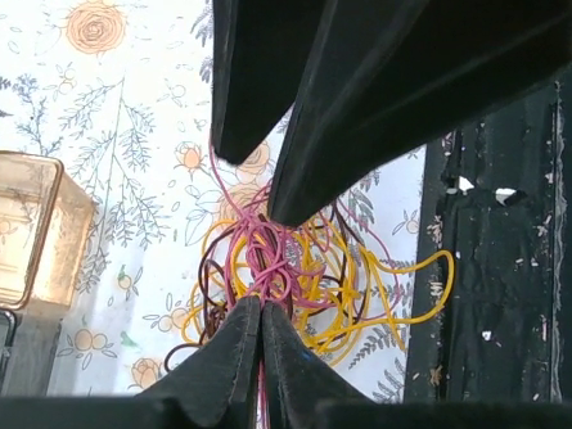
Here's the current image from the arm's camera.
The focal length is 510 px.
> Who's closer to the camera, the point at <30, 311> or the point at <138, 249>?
The point at <30, 311>
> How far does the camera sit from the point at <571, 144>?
34.1 cm
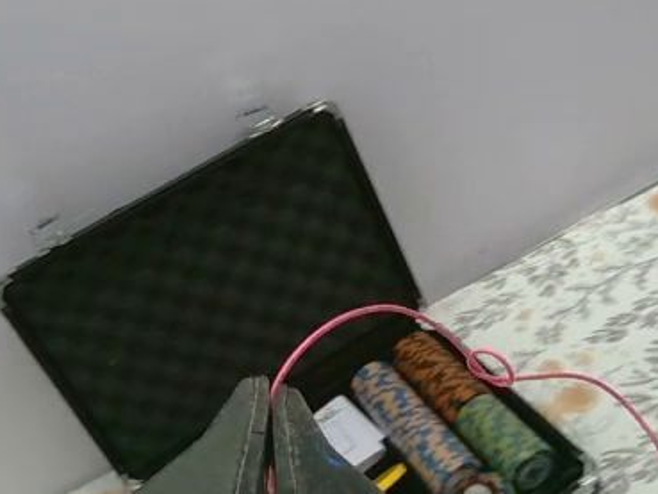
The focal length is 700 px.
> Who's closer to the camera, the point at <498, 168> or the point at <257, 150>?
The point at <257, 150>
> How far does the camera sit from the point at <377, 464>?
52.3 cm
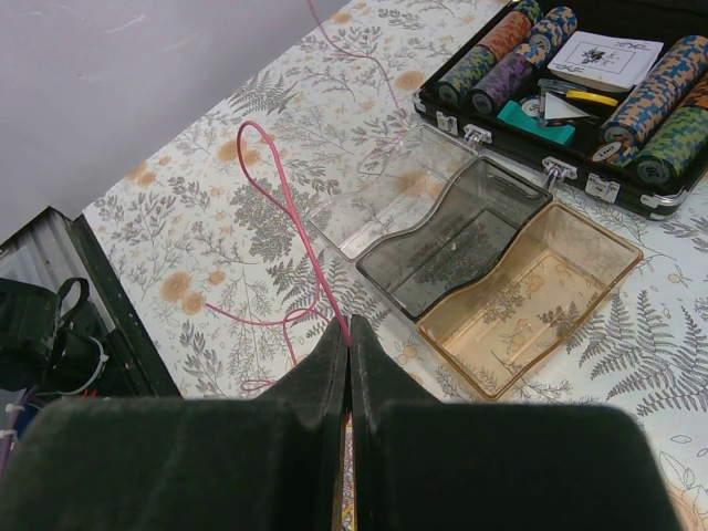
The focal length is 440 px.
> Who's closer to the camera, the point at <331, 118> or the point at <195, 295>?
The point at <195, 295>
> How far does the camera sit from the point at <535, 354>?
36.3 cm
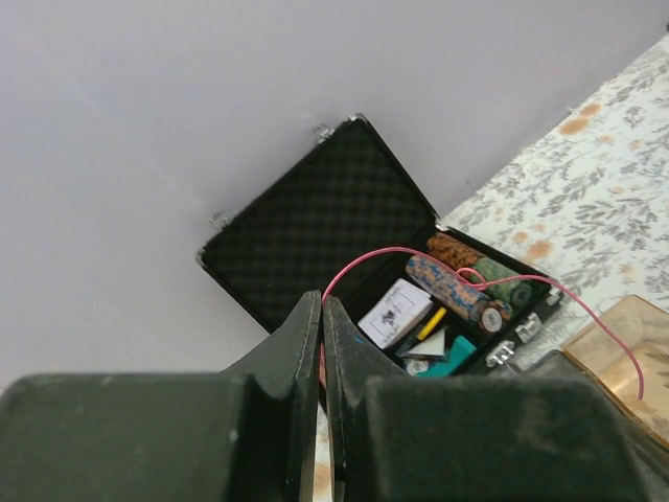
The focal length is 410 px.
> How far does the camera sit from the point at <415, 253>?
56.2 cm
